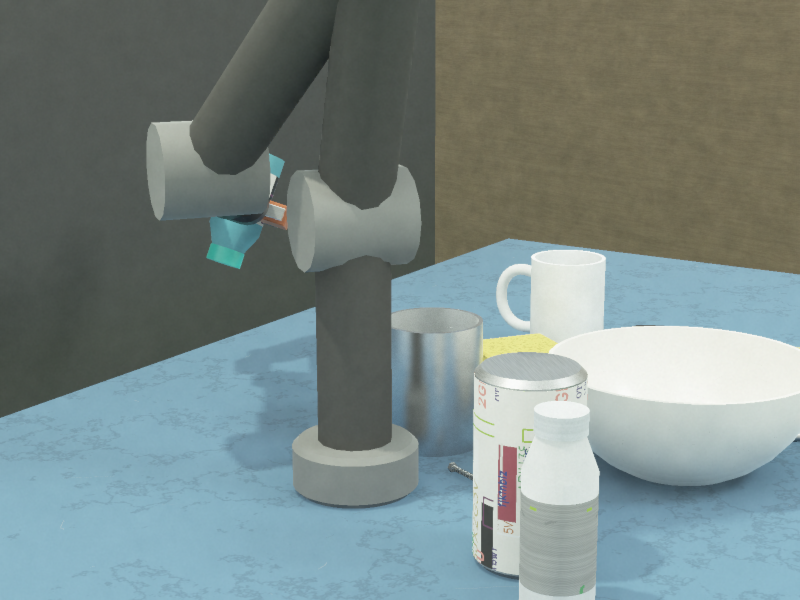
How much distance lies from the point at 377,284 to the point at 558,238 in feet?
12.38

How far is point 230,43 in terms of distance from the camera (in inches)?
57.18

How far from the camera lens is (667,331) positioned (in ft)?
3.51

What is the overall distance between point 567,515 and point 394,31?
297 millimetres

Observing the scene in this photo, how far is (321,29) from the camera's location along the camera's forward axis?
2.750 ft

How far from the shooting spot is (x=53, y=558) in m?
0.85

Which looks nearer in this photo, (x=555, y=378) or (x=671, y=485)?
(x=555, y=378)

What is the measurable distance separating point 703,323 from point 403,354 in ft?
1.54

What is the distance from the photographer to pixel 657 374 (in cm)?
106.9

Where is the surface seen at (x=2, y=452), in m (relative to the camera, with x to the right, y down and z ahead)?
(-0.292, 0.112, 1.028)

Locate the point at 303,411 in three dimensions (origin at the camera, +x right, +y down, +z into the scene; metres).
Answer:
(-0.077, 0.089, 1.116)

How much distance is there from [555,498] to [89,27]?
740 millimetres

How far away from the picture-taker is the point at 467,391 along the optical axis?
1.01 meters

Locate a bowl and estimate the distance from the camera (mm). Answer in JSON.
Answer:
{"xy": [688, 376], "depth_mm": 1066}

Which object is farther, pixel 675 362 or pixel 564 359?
pixel 675 362

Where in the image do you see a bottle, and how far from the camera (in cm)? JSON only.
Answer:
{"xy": [559, 507], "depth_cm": 75.1}

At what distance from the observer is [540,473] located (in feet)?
2.47

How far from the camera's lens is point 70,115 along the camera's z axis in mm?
1280
